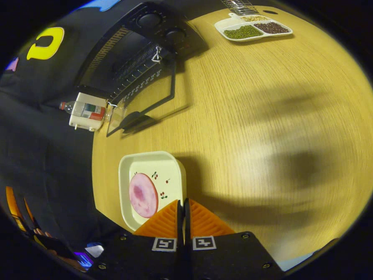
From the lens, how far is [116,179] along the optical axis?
1.125 feet

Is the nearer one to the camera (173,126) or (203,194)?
(203,194)

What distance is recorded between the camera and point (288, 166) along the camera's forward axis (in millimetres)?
113

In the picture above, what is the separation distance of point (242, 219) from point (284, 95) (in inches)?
7.15

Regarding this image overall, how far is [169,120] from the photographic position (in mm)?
240

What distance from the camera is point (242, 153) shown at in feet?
0.50

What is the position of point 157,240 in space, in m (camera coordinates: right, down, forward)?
(-0.017, 0.068, 0.057)

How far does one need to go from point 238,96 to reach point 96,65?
0.34m

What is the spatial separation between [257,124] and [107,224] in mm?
780

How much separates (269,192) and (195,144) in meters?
0.13

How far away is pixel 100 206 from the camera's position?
43.7 centimetres

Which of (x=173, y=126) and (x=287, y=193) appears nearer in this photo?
(x=287, y=193)

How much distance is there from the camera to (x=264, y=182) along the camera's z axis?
0.13 meters

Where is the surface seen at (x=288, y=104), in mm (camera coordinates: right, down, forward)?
(123, -50, 121)

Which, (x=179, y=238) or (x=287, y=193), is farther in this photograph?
(x=287, y=193)

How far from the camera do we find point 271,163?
12.7cm

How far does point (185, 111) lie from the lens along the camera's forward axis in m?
0.22
